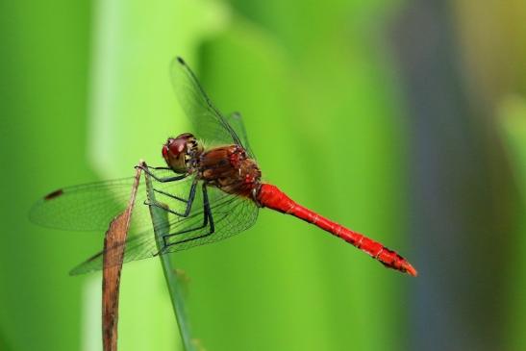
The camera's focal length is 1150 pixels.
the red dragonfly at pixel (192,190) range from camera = 15 centimeters
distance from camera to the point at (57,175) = 14 centimeters
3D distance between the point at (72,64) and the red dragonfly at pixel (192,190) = 2 centimeters
